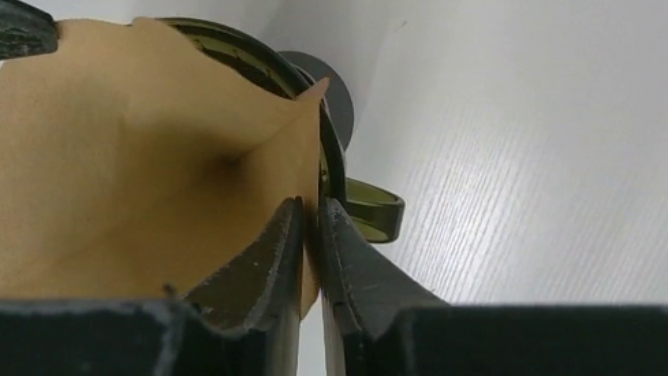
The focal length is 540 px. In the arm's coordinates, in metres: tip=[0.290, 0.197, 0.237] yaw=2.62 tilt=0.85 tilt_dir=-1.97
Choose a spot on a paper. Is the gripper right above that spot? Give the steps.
Paper: at (130, 172)
Spot straight below the gripper: (309, 208)
Error right in the picture: about -0.065 m
Error up in the picture: about 0.007 m
Picture right, in the arm's axes = (cos(yaw), sin(yaw)) = (cos(2.62), sin(2.62)) = (-0.867, 0.498)
Picture up, in the arm's axes = (-sin(yaw), cos(yaw)) = (-0.498, -0.867)
Move = error right * picture right + error up * picture up = -0.065 * (-0.867, 0.498) + 0.007 * (-0.498, -0.867) = (0.053, -0.038) m
New position = tip + move = (0.290, 0.197) + (0.053, -0.038) = (0.343, 0.159) m
Length of the move = sqrt(0.053^2 + (-0.038)^2) = 0.065 m
Lined up (within 0.02 m)? 0.065 >= 0.02, so no
